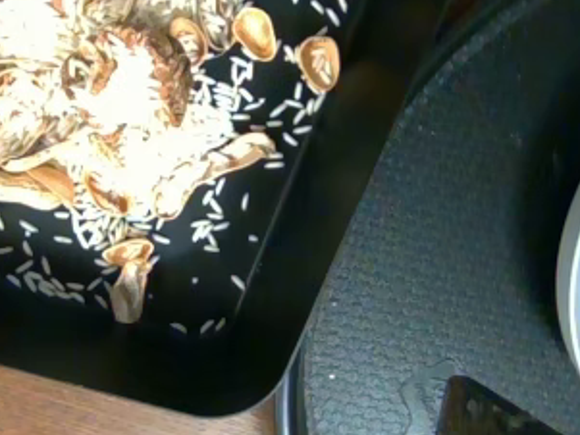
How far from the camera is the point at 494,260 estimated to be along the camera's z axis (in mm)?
268

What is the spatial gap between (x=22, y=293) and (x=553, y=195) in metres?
0.210

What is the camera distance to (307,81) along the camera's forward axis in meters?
0.226

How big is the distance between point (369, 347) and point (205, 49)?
0.448ft

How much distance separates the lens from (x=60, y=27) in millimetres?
192

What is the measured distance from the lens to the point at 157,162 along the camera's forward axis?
0.215m

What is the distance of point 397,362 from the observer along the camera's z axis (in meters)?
0.270

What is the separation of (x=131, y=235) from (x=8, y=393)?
82 millimetres

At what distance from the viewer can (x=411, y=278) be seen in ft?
0.856

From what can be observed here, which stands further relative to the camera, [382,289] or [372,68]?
[382,289]

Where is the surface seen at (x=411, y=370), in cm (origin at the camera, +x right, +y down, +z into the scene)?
(4.9, 6.3, 27.3)

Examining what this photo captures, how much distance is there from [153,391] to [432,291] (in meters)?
0.121

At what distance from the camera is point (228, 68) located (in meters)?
0.216

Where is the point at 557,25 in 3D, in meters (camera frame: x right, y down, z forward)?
(0.098, -0.072, 0.247)

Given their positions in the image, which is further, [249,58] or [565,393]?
[565,393]

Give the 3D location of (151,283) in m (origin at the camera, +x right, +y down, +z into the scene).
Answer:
(-0.052, 0.025, 0.232)

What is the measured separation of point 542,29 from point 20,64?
0.189m

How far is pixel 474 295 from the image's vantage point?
27.1 cm

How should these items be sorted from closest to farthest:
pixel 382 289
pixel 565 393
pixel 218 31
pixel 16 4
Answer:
pixel 16 4, pixel 218 31, pixel 382 289, pixel 565 393

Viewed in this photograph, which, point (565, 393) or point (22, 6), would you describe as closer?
point (22, 6)

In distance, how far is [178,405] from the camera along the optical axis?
206 mm

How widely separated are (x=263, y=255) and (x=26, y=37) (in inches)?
4.53

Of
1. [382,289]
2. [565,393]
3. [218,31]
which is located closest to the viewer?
[218,31]
